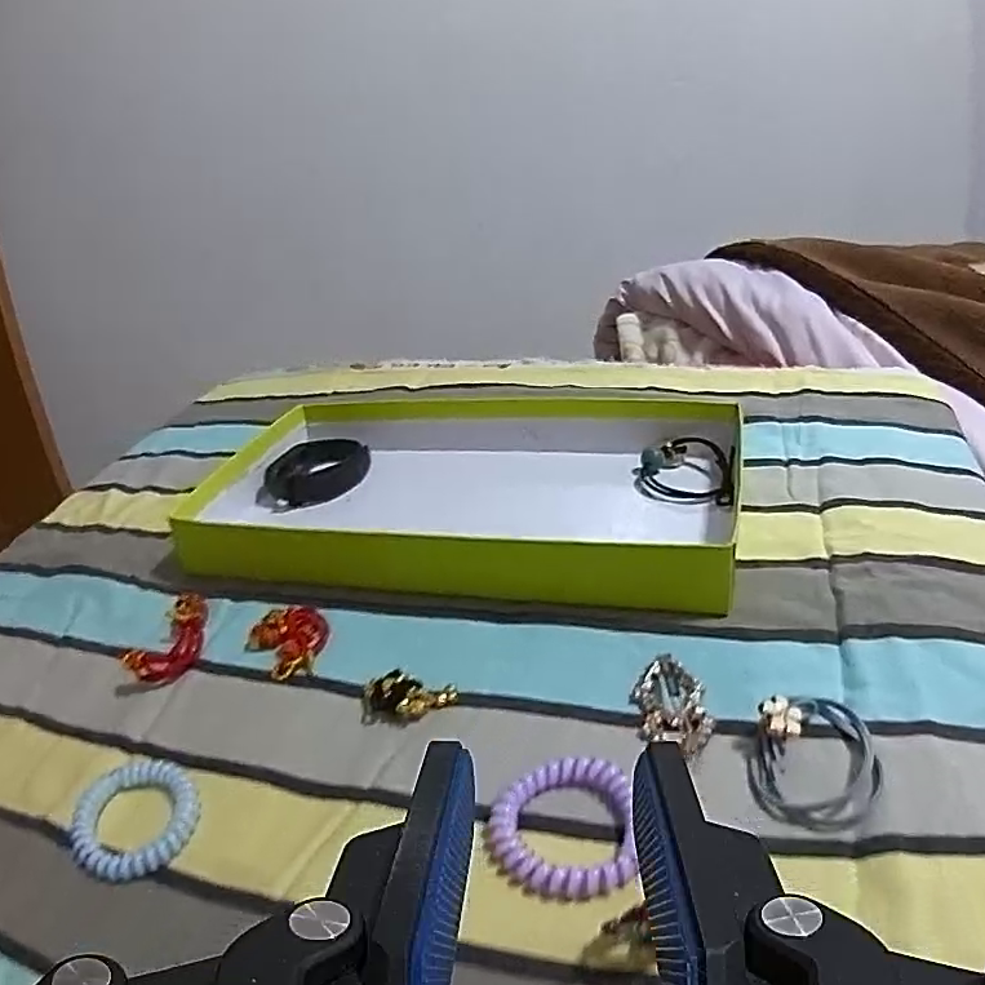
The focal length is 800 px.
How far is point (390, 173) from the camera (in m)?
1.27
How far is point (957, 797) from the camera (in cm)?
22.9
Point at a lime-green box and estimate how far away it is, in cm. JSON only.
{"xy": [513, 497], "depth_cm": 42.3}
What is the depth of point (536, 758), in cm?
26.9
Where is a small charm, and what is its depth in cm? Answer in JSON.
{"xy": [398, 695], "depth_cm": 29.2}
